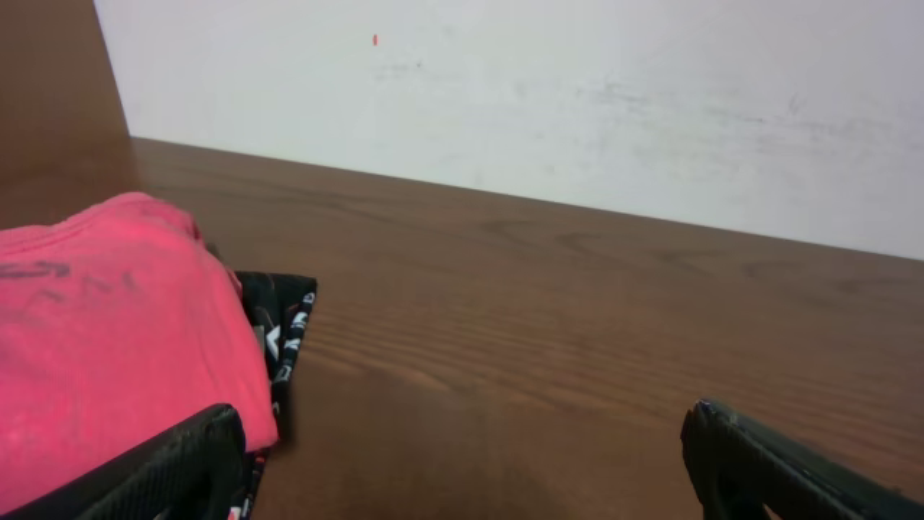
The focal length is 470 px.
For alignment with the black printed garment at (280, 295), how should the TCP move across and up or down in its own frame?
142 mm left, 110 mm down
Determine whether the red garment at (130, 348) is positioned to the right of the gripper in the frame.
No
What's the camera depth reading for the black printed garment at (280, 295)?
360 mm
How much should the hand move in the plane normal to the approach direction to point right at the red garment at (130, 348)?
163 mm left, 66 mm down
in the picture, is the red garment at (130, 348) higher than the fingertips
Yes
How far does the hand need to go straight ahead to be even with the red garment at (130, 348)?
114 mm
